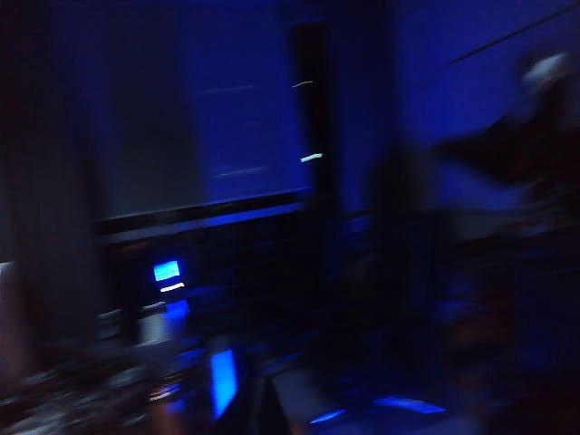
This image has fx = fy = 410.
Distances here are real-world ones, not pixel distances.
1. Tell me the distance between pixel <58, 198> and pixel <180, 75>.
About 126.4 cm apart.
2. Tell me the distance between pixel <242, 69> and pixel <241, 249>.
About 144.7 cm apart.
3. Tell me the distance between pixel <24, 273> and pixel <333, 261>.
About 213.7 cm apart.
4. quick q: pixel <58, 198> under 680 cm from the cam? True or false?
true
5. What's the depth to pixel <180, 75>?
Close to 317.7 cm.
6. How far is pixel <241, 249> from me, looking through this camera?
Approximately 341.0 cm.
